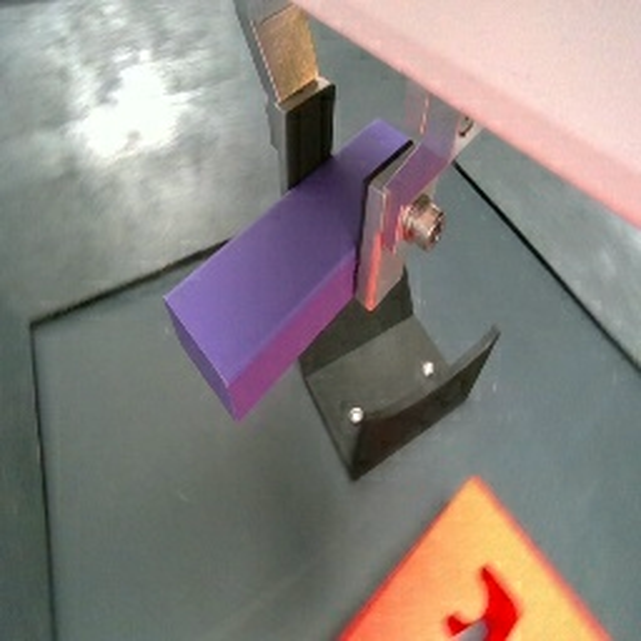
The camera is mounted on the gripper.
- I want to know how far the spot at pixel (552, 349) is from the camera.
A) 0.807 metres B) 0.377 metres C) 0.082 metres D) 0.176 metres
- B)
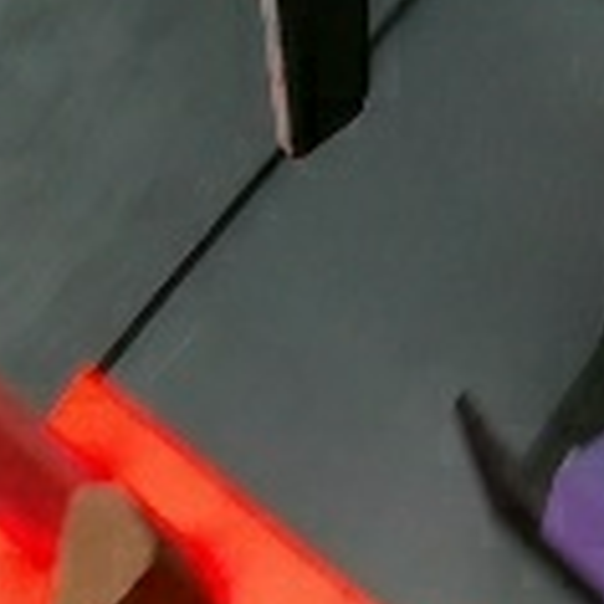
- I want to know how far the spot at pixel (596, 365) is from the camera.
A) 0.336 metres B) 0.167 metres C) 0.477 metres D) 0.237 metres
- A)
